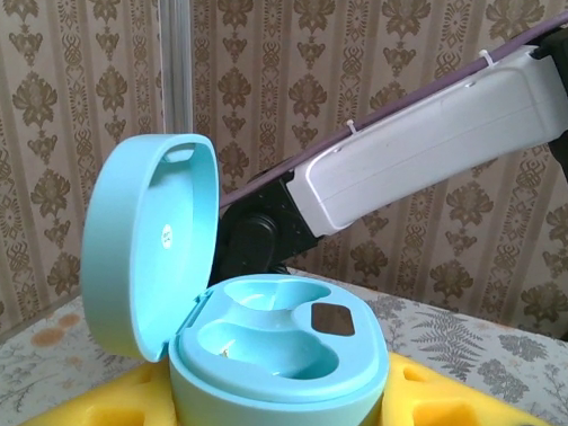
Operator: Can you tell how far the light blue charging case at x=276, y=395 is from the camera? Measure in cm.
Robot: 6.8 cm
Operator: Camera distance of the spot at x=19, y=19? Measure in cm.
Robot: 54.1 cm
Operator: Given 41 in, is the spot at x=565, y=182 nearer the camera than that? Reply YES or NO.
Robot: YES
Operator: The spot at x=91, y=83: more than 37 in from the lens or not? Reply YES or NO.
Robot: NO
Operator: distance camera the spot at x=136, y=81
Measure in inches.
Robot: 29.5 in
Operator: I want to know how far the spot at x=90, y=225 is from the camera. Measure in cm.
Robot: 7.2 cm
